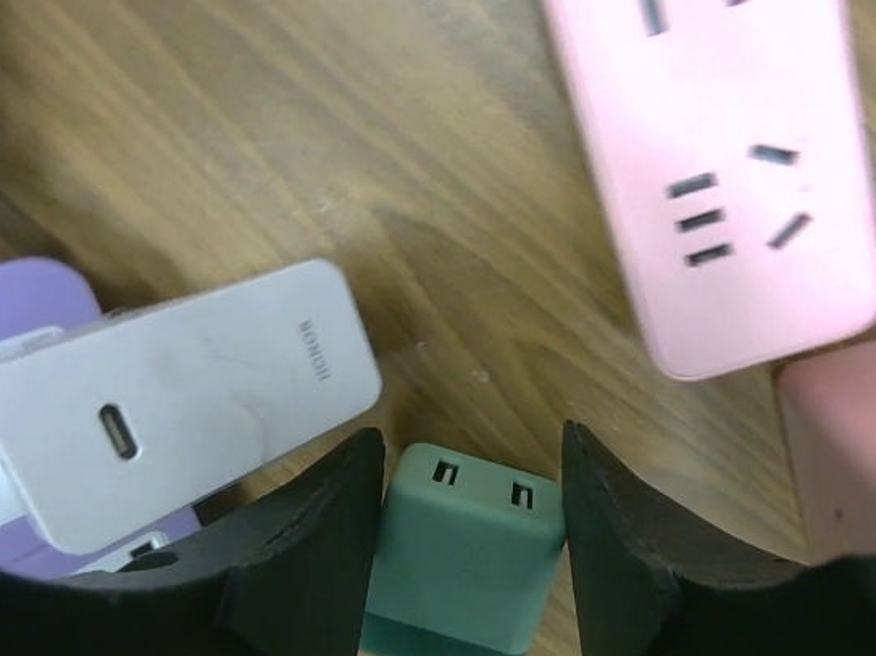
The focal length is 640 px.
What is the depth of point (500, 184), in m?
0.142
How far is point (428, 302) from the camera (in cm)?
15.2
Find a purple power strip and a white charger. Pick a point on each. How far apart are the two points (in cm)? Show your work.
Purple power strip: at (28, 295), depth ≈ 13.0 cm
White charger: at (116, 421), depth ≈ 9.8 cm
Offset across the image ≈ 4.4 cm
Depth offset = 13.0 − 9.8 = 3.2 cm
Distance = √(offset across the image² + depth offset²) = √(4.4² + 3.2²) = 5.4 cm
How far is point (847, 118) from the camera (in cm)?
10.6
